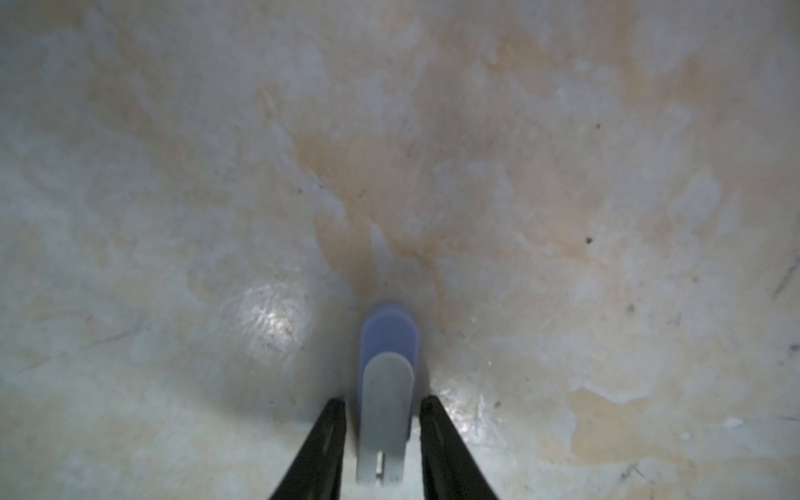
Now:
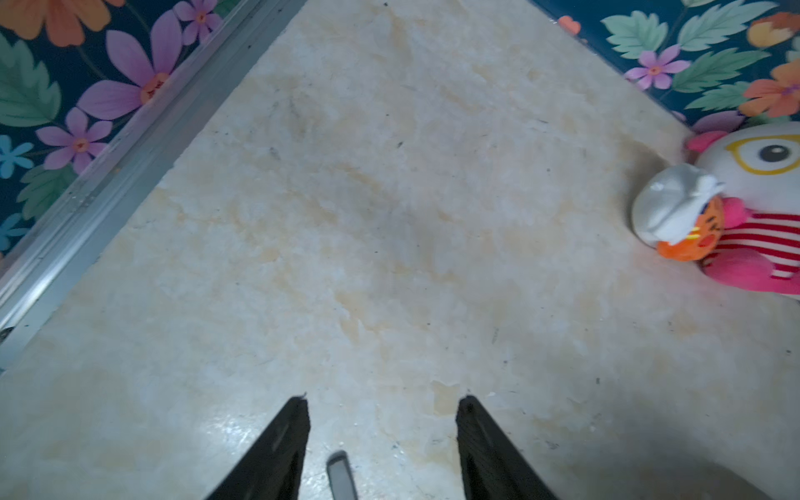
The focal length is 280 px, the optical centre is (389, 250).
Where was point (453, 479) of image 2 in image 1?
out of view
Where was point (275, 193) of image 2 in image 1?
out of view
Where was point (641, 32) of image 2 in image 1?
out of view
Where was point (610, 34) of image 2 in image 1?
out of view
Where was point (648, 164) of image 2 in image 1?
out of view
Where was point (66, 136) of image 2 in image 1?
out of view
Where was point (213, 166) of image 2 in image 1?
out of view
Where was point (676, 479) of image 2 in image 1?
out of view
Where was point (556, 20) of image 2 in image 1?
out of view
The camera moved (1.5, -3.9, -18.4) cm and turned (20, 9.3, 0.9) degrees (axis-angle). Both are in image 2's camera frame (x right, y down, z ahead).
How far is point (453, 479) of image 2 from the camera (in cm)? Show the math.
Match in image 1: out of view, so can't triangulate
Depth by eye: about 26.1 cm
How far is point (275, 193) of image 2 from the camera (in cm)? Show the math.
Match in image 1: out of view, so can't triangulate
Depth by eye: about 27.0 cm
